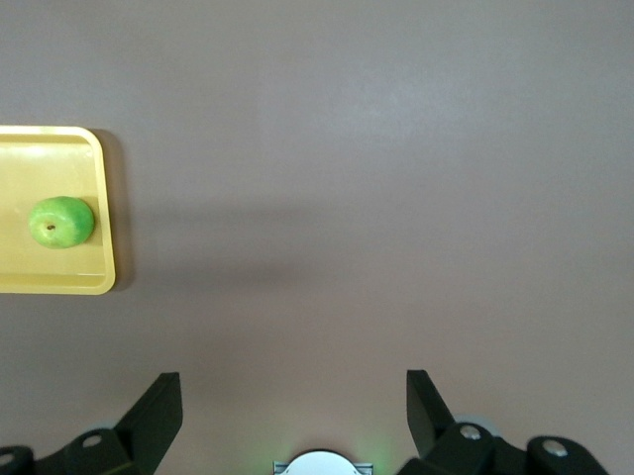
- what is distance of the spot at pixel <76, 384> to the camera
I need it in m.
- 0.690 m.
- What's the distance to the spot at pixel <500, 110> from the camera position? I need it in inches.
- 22.0 in.
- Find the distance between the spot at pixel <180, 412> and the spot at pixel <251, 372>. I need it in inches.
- 21.8 in.
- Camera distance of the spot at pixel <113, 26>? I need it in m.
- 0.549 m.
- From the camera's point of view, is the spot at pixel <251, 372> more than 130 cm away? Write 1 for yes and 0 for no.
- 0
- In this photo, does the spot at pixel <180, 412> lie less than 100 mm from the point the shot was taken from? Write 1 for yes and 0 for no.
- 0
